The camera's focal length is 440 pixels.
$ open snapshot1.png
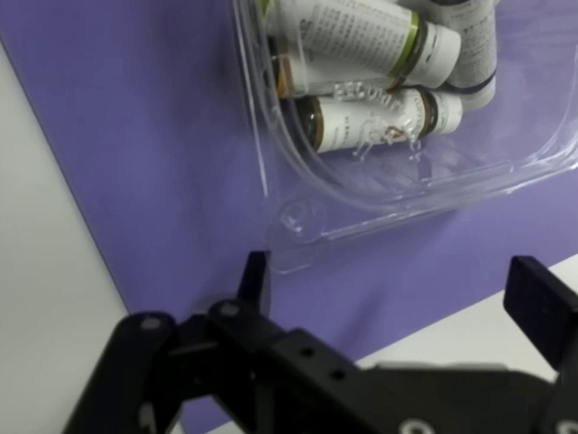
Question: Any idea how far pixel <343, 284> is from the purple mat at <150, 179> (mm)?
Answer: 115

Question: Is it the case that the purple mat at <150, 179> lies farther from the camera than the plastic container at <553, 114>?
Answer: No.

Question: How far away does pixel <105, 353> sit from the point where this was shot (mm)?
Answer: 98

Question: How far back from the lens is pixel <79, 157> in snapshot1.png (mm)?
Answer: 179

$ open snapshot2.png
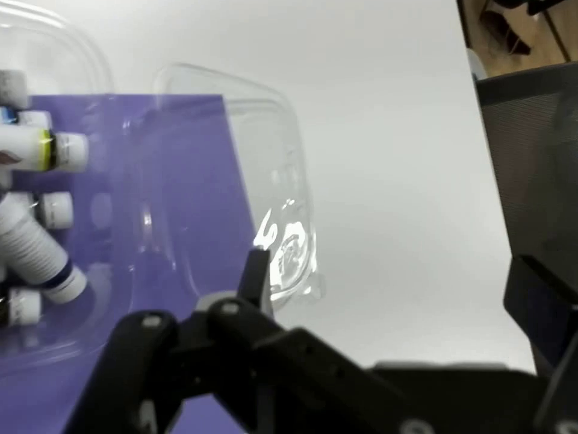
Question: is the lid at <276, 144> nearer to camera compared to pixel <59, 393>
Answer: No.

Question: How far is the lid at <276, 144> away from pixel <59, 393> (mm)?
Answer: 235

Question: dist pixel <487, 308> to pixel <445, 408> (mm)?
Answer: 493

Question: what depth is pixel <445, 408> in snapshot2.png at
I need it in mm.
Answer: 83

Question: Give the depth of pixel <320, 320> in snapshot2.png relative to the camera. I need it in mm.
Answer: 384

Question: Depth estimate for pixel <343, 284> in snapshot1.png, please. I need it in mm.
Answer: 242

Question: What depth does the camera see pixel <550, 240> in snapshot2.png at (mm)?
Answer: 651

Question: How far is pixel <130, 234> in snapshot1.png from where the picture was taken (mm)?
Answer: 196

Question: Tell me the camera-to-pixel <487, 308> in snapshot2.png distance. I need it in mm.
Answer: 522

